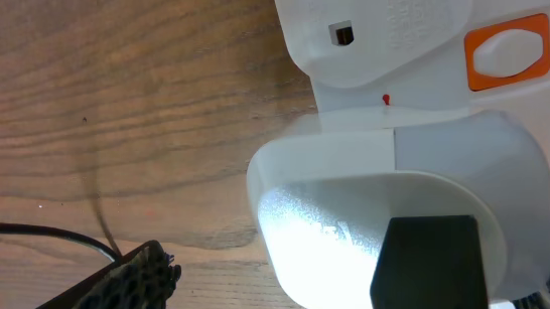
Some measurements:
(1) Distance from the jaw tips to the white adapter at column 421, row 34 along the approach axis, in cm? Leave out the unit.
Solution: 1.0
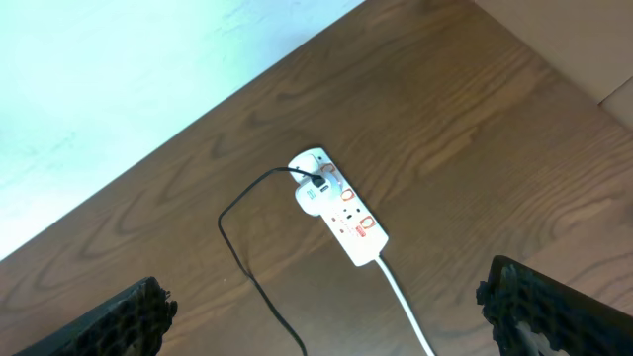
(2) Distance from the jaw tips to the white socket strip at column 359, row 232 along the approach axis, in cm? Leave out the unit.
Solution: 33.8
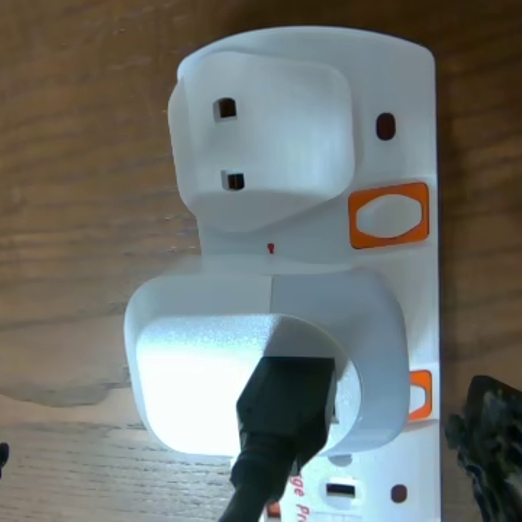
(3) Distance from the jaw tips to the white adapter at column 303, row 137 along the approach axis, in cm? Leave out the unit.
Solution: 4.6
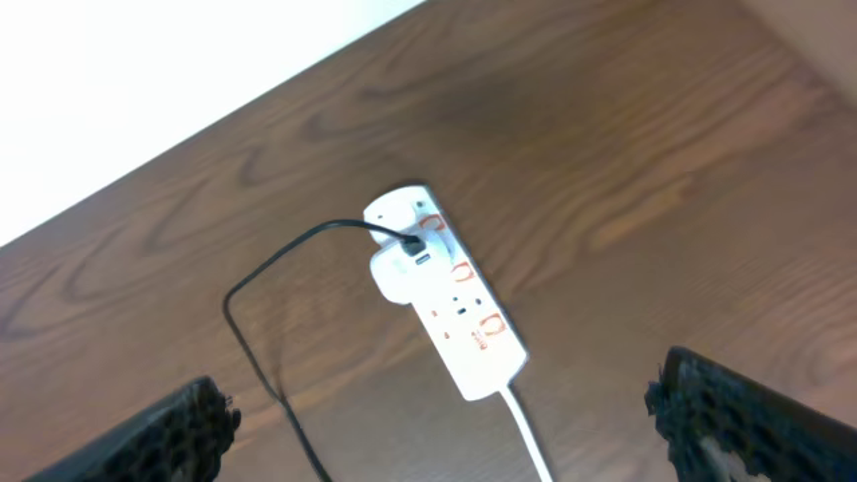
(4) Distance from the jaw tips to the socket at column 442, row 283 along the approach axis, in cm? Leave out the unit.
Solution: 27.2
